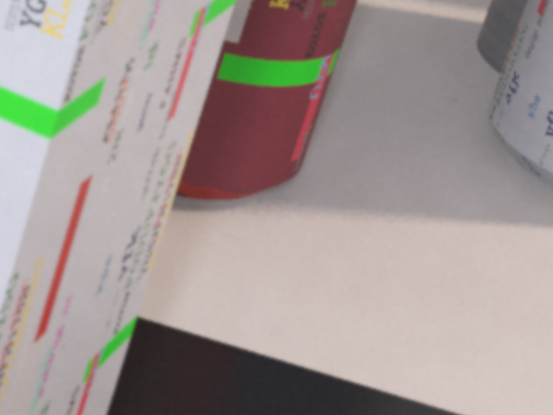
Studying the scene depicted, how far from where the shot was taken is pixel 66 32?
29.0 cm

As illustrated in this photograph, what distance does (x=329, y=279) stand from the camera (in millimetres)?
535

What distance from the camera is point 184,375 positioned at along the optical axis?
45.9cm

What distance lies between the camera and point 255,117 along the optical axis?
0.539m

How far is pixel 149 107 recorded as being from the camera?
0.334 m

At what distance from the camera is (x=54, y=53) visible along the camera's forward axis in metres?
0.292

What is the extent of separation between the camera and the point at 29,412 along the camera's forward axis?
13.35 inches
